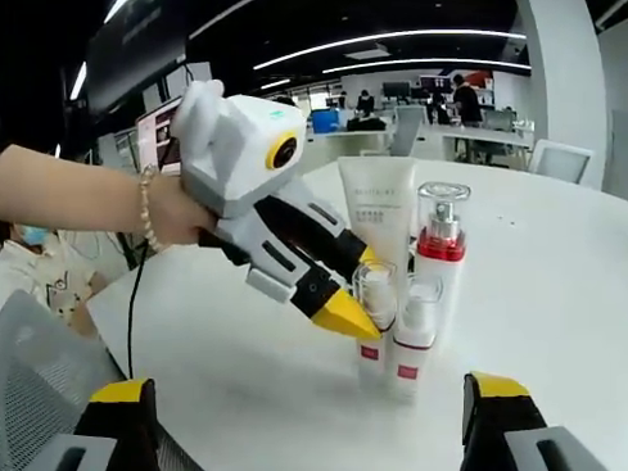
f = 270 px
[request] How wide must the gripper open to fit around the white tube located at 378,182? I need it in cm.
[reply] Close to 5 centimeters.
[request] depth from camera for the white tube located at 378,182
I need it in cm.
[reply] The depth is 20 centimeters.
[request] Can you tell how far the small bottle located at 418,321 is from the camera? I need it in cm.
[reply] Estimated at 16 centimeters.
